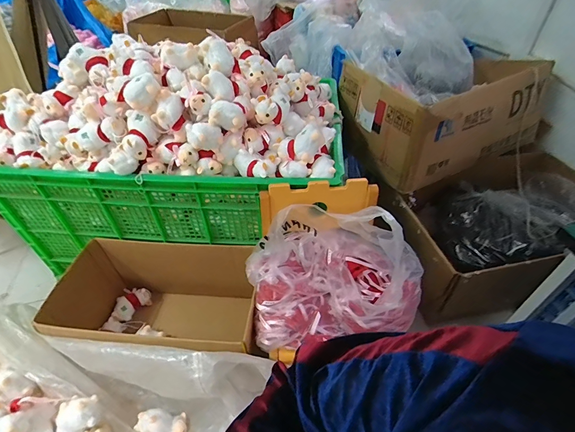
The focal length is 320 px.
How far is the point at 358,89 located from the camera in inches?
41.75

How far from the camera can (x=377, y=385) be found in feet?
0.903

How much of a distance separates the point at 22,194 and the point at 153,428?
707 millimetres

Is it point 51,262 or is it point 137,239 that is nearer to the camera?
point 137,239

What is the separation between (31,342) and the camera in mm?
770

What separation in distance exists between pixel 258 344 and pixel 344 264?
285 millimetres

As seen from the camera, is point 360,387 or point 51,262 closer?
point 360,387

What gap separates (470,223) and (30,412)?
4.355 ft

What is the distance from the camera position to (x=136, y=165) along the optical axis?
31.15 inches

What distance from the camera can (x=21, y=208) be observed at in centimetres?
93.1

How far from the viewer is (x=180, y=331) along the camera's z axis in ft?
3.422

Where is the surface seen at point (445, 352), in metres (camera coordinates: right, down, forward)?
(0.112, 0.097, 0.229)

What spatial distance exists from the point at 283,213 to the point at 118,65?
0.552 m

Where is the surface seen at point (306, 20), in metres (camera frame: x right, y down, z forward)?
(0.099, -1.020, 1.678)

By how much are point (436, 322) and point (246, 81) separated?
0.923m

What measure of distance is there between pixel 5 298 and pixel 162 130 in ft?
2.932

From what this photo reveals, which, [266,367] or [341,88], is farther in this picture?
[341,88]

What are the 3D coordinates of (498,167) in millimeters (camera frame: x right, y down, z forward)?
(795, -183, 1212)

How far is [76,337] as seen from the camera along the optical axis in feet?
2.450

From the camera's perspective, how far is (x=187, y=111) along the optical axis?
82.0 cm

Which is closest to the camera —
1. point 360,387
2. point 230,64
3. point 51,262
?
point 360,387

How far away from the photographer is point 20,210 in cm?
93.7

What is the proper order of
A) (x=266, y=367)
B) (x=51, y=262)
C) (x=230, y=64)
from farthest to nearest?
(x=51, y=262) → (x=230, y=64) → (x=266, y=367)
